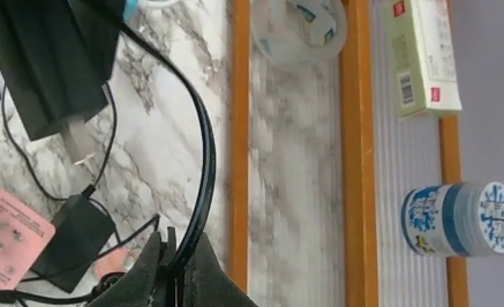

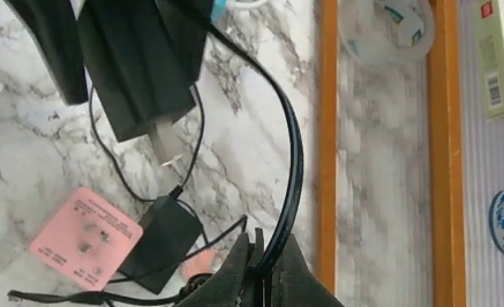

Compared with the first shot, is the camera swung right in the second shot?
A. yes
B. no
B. no
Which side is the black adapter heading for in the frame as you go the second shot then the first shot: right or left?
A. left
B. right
A. left
